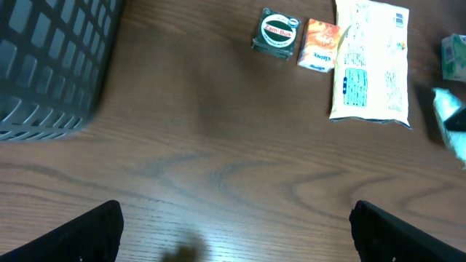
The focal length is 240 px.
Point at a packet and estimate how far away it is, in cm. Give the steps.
Location: (371, 65)
Edges: (336, 61), (407, 65)
Span in pixels = √((407 − 336)² + (65 − 61)²) = 71 px
True span ≈ 11.6 cm
Distance from the camera = focal length × true span / span in pixels = 240 × 11.6 / 71 = 39.2 cm
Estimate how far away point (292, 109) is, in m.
0.375
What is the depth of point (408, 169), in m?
0.384
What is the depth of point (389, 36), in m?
0.373
